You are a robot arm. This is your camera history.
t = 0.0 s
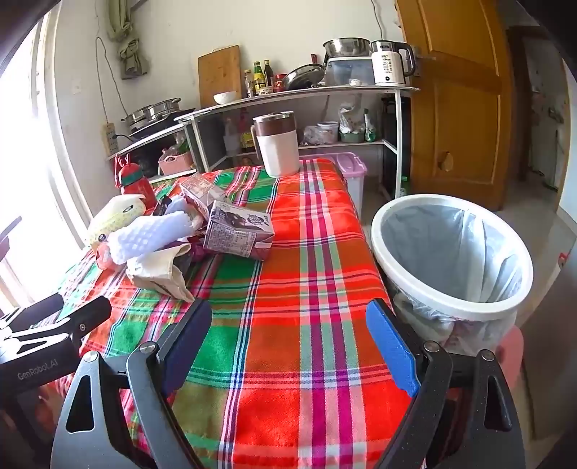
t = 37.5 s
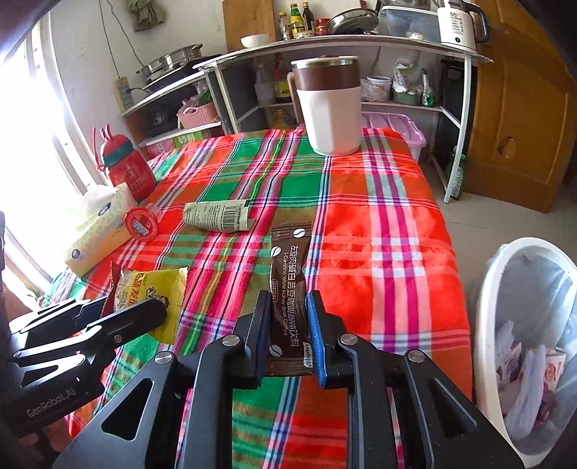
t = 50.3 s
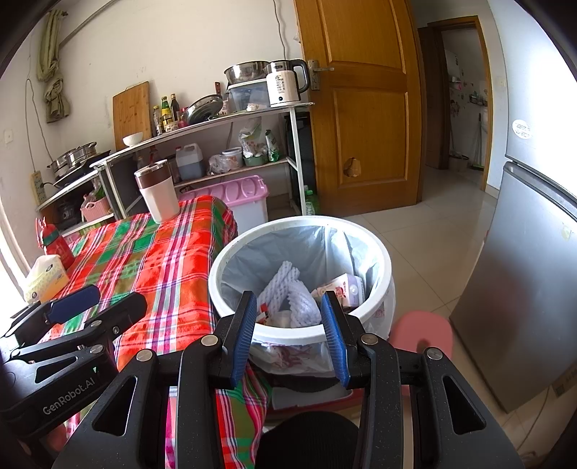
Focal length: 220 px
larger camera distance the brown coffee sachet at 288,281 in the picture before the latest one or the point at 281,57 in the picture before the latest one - The point at 281,57 in the picture before the latest one.
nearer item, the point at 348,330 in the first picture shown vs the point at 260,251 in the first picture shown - The point at 348,330 in the first picture shown.
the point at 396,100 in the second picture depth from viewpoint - 82cm.
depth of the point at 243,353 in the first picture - 16cm.
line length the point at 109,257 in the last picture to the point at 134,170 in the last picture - 111cm.
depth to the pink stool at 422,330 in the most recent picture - 50cm.
